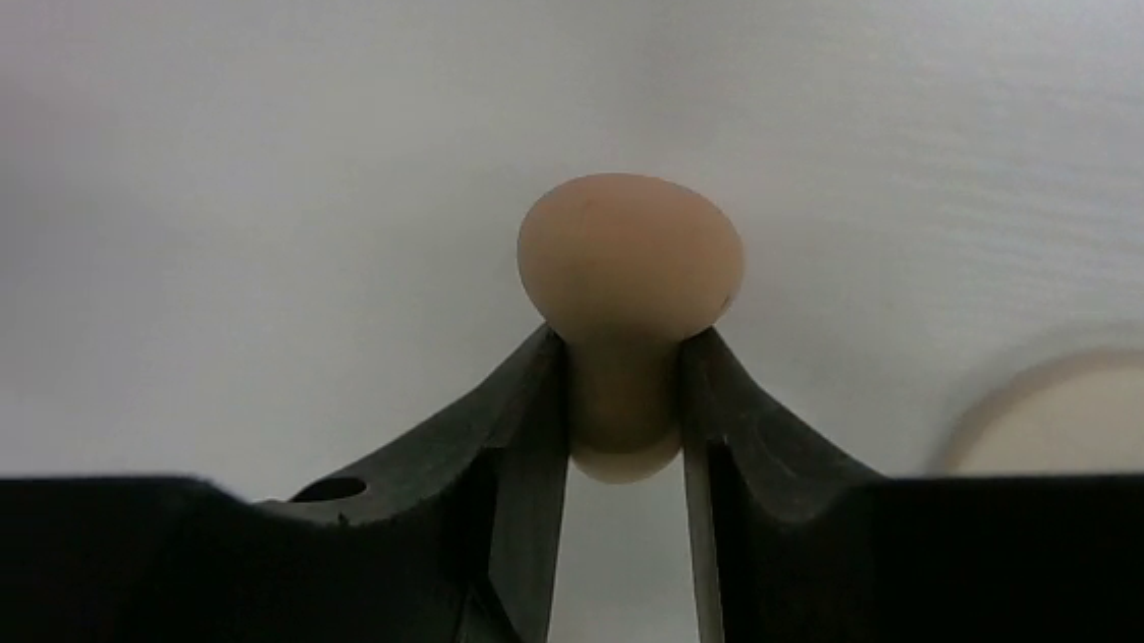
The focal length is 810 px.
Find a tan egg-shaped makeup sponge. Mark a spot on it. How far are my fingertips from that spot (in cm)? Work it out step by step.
Where the fingertips would meet: at (627, 336), depth ≈ 14.9 cm
Tan egg-shaped makeup sponge: at (625, 271), depth ≈ 13.2 cm
Ahead = object depth - fingertip depth = 13.2 - 14.9 = -1.7 cm
Right of the fingertips ≈ 0.0 cm
Down from the fingertips ≈ -1.3 cm
Distance = √(ahead² + right² + down²) = √((-1.7)² + 0.0² + (-1.3)²) = 2.1 cm
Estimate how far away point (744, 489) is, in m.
0.072
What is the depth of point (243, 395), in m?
0.247
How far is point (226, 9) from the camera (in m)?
0.229
